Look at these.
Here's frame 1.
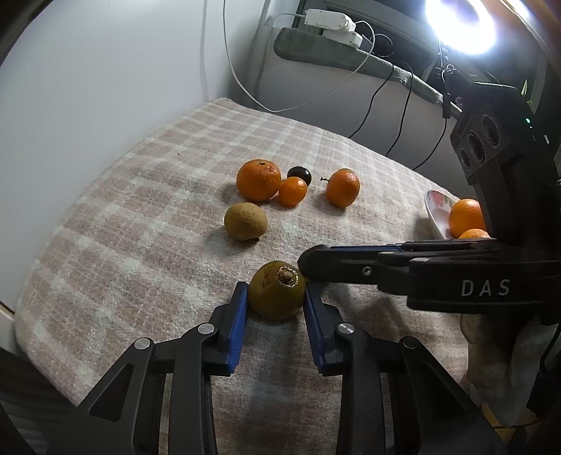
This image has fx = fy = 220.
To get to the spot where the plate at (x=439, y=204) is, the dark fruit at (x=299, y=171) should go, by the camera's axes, 22 centimetres right, 2 centimetres down and 4 centimetres forward.
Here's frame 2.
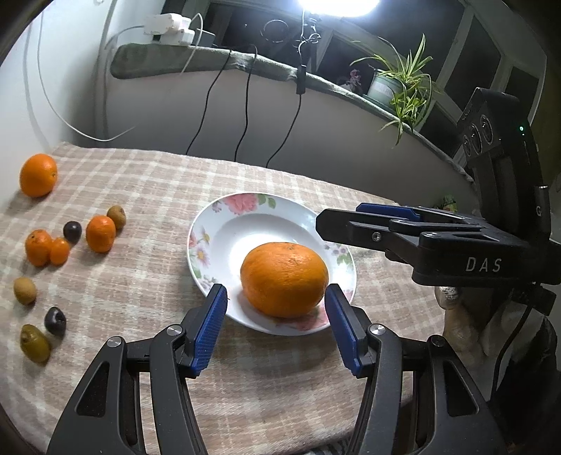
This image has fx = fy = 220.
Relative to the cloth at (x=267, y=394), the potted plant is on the right in the image.
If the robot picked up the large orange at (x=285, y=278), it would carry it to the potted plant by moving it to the right in the frame.
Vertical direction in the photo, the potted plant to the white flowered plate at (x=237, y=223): down.
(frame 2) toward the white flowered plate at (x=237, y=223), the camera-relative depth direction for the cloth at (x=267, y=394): farther
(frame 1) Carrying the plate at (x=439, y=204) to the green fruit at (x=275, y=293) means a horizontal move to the left in the frame.
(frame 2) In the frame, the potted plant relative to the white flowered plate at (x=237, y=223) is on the right.
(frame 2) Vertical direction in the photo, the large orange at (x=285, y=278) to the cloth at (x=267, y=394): down.
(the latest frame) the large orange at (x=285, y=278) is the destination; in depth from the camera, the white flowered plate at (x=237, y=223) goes closer
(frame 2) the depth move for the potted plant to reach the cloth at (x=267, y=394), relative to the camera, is closer
